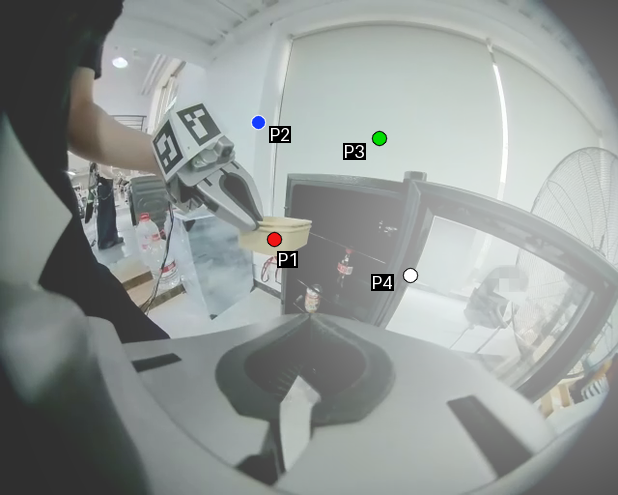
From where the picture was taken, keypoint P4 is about twenty-two centimetres away.
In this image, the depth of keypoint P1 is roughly twenty-three centimetres.
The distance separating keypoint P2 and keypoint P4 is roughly one hundred forty centimetres.
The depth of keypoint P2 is ninety-five centimetres.
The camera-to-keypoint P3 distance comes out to eighty-five centimetres.
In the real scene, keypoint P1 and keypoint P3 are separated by one hundred eleven centimetres, point to point.
